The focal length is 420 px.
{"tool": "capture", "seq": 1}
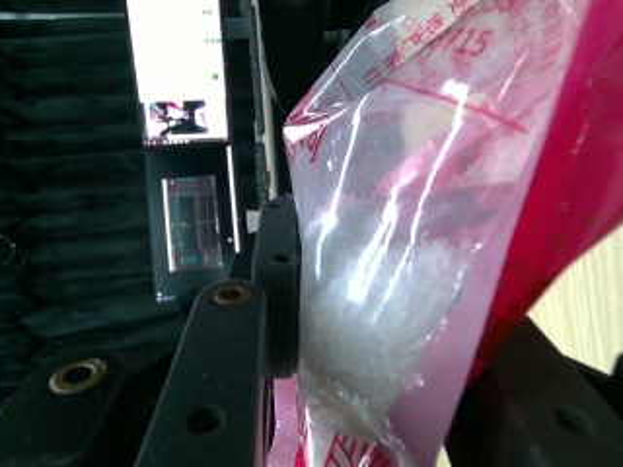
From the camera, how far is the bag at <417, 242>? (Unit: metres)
Around 0.072 m.
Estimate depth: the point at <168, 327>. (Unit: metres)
1.844 m from the camera.
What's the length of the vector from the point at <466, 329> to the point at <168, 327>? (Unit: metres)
About 1.940 m.
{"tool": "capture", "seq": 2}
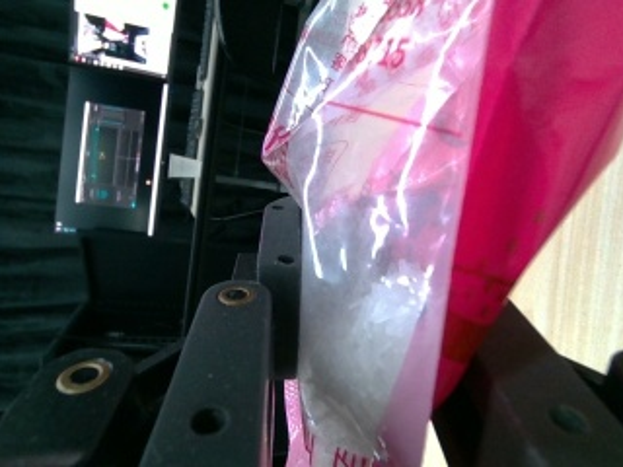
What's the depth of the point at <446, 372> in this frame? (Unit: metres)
The camera is 0.062 m from the point at <446, 372>.
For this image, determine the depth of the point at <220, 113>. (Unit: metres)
Its depth is about 1.139 m.
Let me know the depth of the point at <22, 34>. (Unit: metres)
Its depth is about 1.576 m.
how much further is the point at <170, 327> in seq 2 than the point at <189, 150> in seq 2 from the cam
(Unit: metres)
I'd say 0.278 m.
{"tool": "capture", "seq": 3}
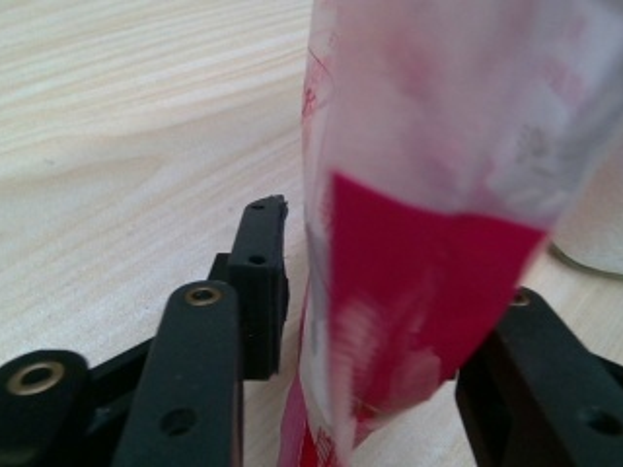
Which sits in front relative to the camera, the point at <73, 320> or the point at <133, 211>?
It looks like the point at <73, 320> is nearer.
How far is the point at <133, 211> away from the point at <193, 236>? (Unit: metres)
0.022 m or so.
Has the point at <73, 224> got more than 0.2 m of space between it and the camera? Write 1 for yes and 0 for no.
0
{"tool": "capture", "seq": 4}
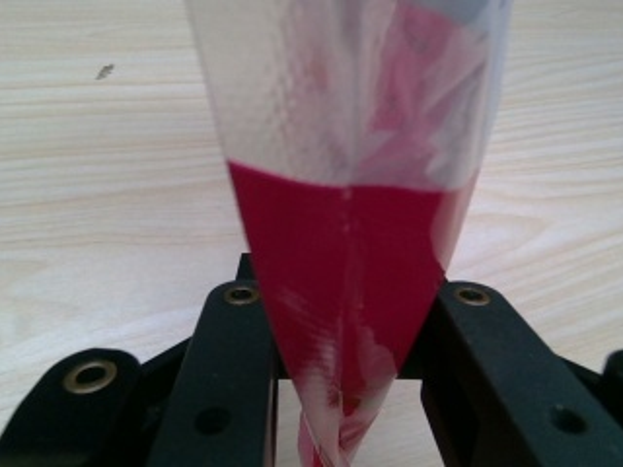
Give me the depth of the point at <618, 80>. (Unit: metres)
The camera is 0.296 m from the point at <618, 80>.
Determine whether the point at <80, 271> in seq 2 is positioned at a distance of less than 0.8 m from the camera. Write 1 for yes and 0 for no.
0
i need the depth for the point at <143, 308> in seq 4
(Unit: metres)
Approximately 0.144 m.
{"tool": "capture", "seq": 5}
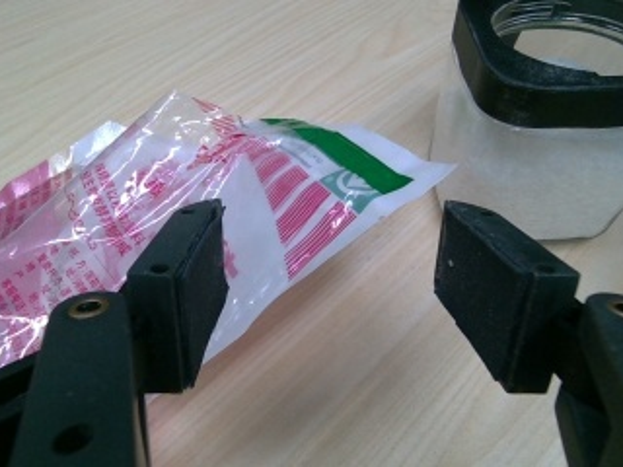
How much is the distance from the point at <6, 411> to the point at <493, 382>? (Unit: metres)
Approximately 0.147 m.
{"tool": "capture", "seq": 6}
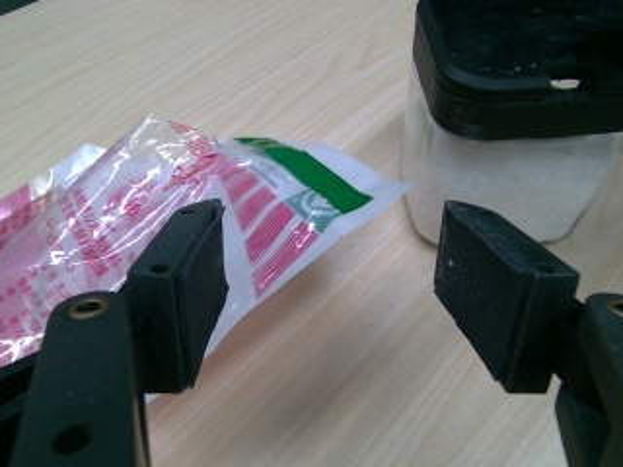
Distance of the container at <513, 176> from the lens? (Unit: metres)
The container at <513, 176> sits about 0.158 m away.
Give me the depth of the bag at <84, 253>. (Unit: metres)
I'd estimate 0.150 m.
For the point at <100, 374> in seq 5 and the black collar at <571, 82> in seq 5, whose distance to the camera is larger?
The black collar at <571, 82> in seq 5 lies farther out.
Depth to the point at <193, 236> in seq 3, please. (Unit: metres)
Maybe 0.138 m.
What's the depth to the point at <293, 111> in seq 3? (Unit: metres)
Around 0.186 m.
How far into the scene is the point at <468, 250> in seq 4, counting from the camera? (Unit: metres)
0.181 m, roughly.
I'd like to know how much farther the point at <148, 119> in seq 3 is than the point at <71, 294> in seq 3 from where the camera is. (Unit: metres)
Around 0.047 m, I think.
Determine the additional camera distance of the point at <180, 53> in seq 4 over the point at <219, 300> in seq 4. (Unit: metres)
Something like 0.164 m.
